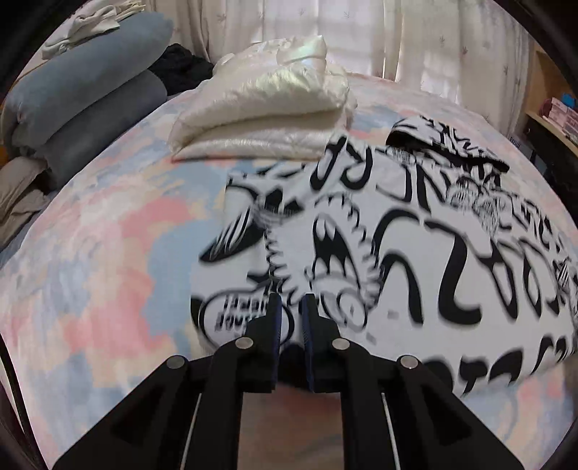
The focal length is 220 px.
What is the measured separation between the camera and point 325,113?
11.06 inches

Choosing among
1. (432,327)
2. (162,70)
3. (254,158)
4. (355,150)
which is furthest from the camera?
(162,70)

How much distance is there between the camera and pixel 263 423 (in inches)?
4.23

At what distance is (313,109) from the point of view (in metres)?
0.27

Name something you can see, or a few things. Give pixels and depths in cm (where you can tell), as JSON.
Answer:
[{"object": "shelf", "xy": [550, 127]}, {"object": "folded cream quilt", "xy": [267, 105], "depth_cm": 25.6}]

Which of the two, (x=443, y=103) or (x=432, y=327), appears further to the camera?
(x=443, y=103)

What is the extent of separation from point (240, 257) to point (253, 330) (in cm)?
6.7

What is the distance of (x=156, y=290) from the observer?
0.17 meters

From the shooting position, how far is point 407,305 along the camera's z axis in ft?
0.40

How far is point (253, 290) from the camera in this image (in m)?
0.12

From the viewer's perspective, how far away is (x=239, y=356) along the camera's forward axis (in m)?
0.07

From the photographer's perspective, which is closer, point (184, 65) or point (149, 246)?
point (149, 246)

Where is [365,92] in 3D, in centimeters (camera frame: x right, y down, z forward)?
(28.3, -54.1, 62.7)

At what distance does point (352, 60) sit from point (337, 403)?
1371 mm

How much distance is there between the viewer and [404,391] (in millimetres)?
50

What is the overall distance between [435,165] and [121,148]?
0.66 metres

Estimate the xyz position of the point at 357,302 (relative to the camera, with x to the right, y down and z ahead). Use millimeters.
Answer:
(41, 35, 124)

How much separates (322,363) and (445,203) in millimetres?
250
